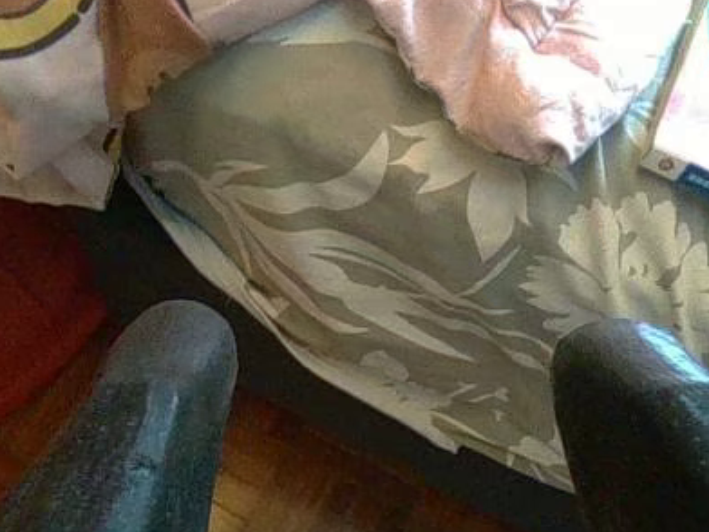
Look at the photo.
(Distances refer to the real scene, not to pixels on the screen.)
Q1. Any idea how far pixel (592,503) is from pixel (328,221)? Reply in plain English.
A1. Around 11.5 inches, point to point.

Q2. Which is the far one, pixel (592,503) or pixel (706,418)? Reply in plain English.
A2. Probably pixel (592,503).

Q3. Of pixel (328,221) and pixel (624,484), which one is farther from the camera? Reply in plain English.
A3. Pixel (328,221) lies farther out.

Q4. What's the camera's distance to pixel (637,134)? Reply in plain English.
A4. Its depth is about 12.5 inches.

